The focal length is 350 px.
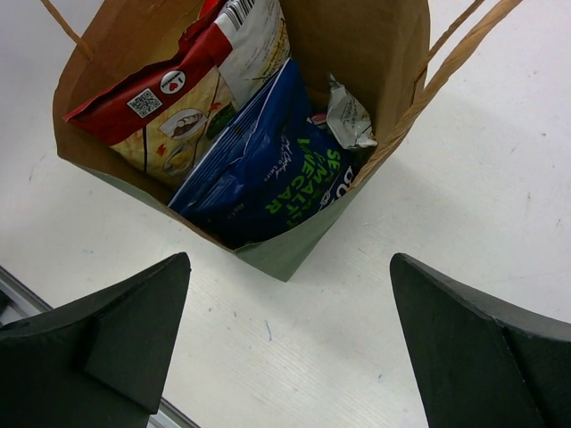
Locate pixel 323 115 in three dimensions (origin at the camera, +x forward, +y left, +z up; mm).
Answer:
(302, -26, 90)

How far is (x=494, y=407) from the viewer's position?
75 mm

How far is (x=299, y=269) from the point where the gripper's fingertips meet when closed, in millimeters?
278

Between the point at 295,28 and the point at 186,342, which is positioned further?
the point at 186,342

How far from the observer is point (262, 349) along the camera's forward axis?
41.2 cm

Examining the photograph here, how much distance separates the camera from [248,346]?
41.4 centimetres

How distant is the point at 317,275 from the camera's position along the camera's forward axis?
42.1 centimetres

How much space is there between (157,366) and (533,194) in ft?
1.475

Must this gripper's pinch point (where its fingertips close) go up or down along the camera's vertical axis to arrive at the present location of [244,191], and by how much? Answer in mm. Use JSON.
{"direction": "up", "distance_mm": 37}

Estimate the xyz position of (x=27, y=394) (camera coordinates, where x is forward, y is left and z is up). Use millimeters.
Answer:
(61, 46, -31)

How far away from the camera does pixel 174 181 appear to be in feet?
0.914

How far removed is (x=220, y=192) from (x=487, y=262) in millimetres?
330

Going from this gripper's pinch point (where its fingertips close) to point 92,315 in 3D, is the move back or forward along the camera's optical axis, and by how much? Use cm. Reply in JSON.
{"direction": "back", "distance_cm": 6.8}

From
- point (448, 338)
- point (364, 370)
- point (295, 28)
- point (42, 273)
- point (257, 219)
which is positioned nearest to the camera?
point (448, 338)

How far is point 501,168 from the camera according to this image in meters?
0.420

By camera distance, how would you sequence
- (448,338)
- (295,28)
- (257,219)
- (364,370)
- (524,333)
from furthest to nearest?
(364,370) → (295,28) → (257,219) → (448,338) → (524,333)

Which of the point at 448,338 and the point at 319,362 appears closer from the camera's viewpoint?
the point at 448,338

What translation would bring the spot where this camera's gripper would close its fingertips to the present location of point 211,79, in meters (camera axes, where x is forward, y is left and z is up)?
(0.072, 0.050, 0.107)

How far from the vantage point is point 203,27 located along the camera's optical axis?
8.04 inches

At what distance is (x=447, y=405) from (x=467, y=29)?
50.3cm

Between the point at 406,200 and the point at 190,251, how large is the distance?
27.5cm

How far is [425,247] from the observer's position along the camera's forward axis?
0.413 metres

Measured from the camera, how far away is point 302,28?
0.285 meters

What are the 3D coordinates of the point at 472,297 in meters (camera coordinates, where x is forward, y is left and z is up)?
(0.095, -0.049, -0.021)

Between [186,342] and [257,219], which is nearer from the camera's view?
[257,219]

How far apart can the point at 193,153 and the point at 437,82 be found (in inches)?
8.19

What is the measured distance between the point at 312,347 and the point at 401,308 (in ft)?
0.966
